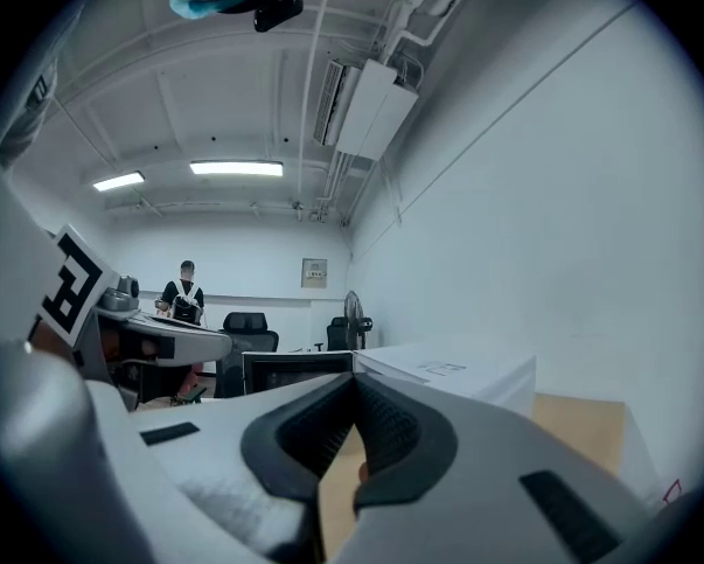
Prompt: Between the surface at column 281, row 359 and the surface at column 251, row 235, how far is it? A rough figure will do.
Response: 10 feet

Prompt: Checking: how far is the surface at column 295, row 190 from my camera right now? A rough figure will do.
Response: 9 feet

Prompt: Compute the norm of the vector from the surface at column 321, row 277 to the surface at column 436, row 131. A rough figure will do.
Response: 9 feet

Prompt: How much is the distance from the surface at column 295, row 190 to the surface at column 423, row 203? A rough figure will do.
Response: 8 feet

